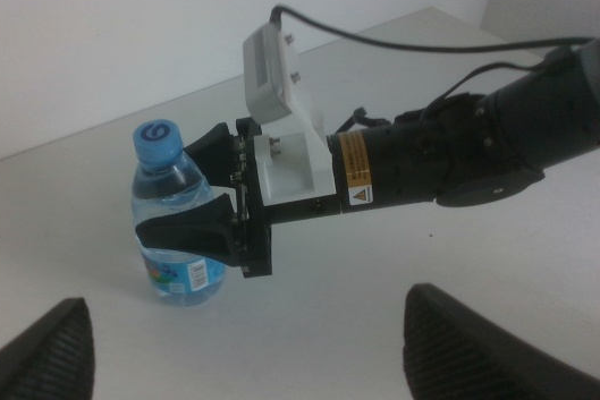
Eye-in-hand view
Input: Am I, at my fingertips, closer than 40 centimetres to the bottle at [166, 192]? True or false?
Output: true
